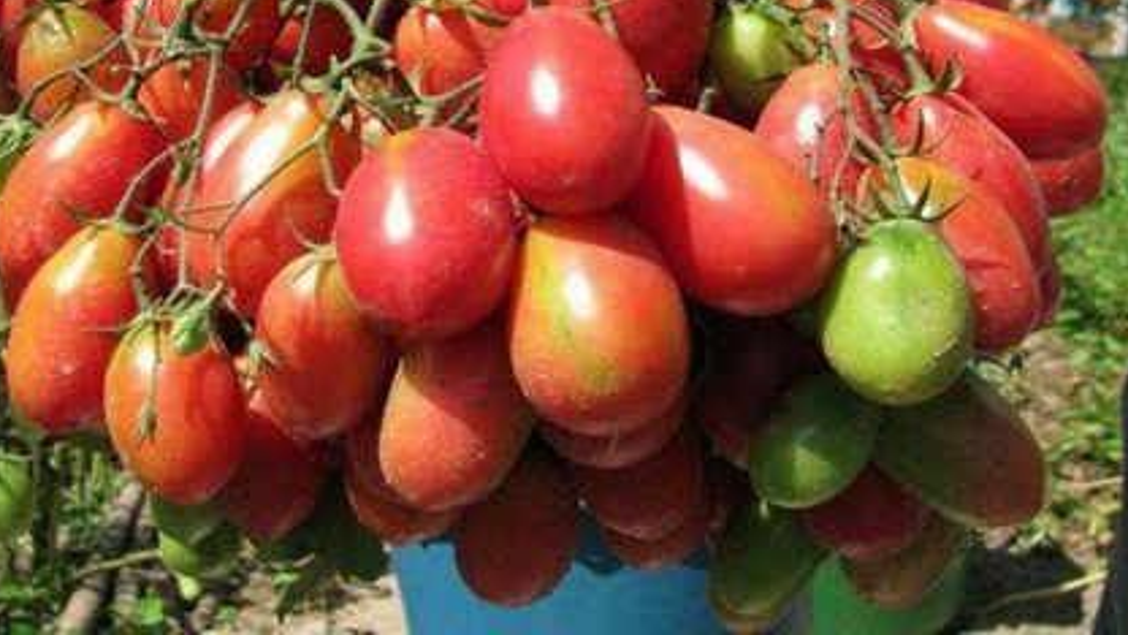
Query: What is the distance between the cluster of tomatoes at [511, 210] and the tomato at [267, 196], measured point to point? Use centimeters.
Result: 7.1 cm
